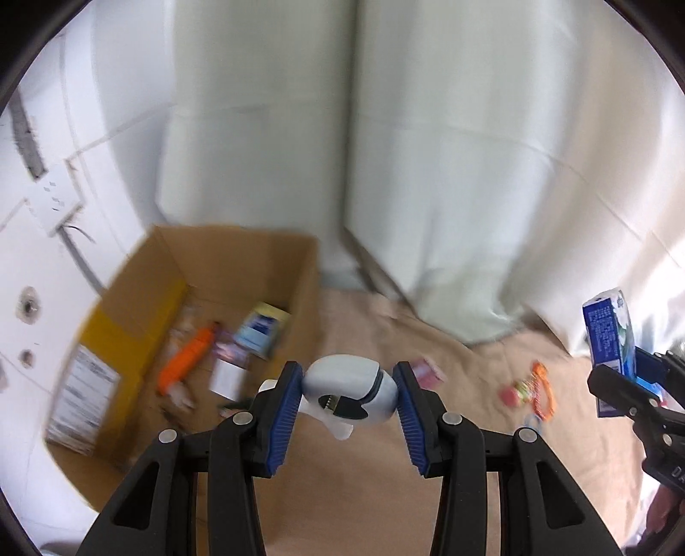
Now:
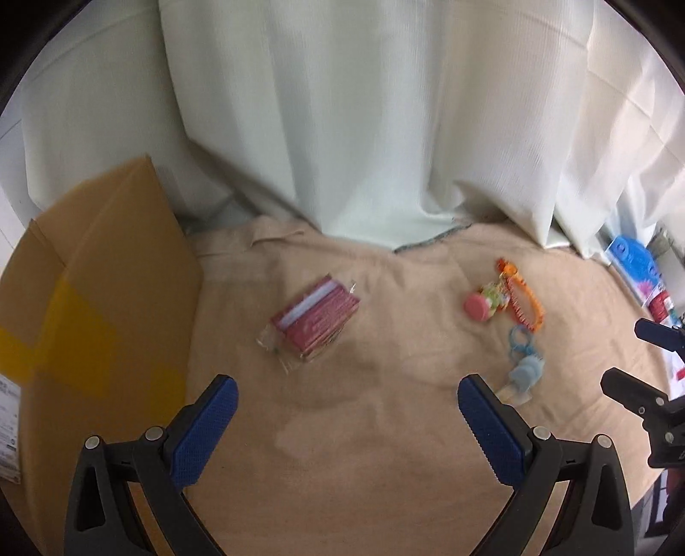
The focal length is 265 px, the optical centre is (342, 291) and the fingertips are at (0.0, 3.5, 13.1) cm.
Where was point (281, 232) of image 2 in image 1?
[394, 313]
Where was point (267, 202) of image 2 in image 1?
[386, 285]
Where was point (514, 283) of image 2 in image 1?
[540, 381]
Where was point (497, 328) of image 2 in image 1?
[520, 414]
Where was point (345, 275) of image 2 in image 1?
[430, 354]
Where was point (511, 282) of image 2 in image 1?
[539, 380]
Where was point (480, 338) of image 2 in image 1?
[506, 419]
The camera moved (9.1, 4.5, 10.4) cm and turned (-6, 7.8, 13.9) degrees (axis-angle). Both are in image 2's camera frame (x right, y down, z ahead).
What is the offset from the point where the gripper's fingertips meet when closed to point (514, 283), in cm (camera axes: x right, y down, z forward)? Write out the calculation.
Match in image 1: (540, 381)
Lens distortion: too large to triangulate
Depth by eye ≈ 27.3 cm
Right of the camera ≈ 20.8 cm
Down from the camera ≈ -1.0 cm
Offset = (right, down, depth) − fingertips = (20.8, -1.0, 27.3) − (0.0, 3.5, 13.1) = (20.8, -4.5, 14.2) cm
Between the fingers? no
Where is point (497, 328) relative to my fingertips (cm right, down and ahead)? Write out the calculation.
Match in image 1: (520, 414)
Lens distortion: too large to triangulate
Depth by eye ≈ 24.8 cm
Right of the camera ≈ 16.6 cm
Down from the camera ≈ 4.0 cm
Offset = (right, down, depth) − fingertips = (16.6, 4.0, 24.8) − (0.0, 3.5, 13.1) = (16.6, 0.5, 11.7) cm
Between the fingers? no
